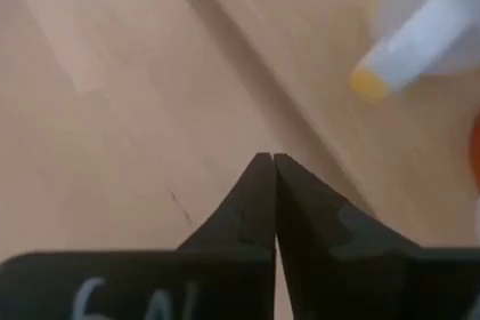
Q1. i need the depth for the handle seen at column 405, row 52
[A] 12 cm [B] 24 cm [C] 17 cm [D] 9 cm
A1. A

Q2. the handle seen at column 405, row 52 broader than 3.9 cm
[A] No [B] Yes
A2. A

